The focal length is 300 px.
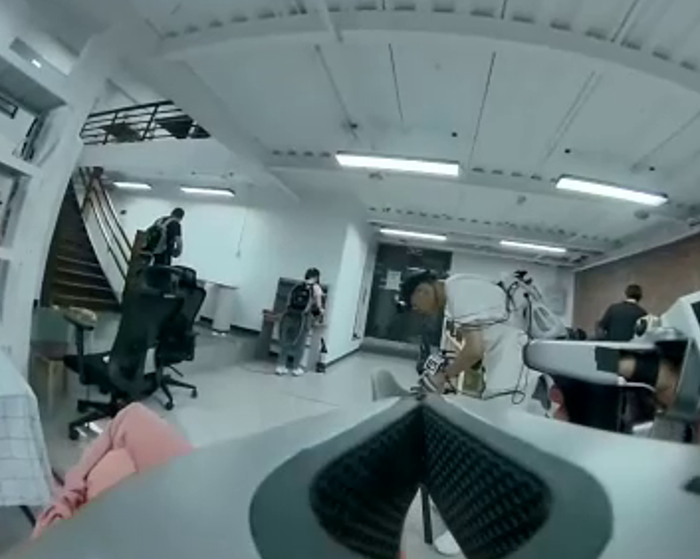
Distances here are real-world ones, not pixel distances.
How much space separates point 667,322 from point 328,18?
1.96m

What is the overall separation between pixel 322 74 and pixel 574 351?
2641mm

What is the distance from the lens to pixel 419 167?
2.52 m

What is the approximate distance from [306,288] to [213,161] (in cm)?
245.5

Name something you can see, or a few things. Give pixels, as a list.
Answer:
- pink seat [116,452]

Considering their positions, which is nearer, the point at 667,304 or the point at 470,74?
the point at 470,74

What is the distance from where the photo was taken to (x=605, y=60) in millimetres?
1047

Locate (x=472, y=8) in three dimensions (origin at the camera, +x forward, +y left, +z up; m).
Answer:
(1.222, -0.626, 1.559)

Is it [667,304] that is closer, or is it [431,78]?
[431,78]

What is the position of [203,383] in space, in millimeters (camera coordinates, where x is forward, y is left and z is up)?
(2977, 1514, -1058)

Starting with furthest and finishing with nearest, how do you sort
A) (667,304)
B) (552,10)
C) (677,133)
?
1. (667,304)
2. (677,133)
3. (552,10)

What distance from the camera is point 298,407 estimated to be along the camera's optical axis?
9.467 feet

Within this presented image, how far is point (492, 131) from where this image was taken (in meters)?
2.35

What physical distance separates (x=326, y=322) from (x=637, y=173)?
4446 mm

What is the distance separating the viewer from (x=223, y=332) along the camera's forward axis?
4.59m

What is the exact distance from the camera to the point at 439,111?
2288 mm

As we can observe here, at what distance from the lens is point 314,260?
4.67 meters

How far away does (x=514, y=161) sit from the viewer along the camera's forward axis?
2732 millimetres
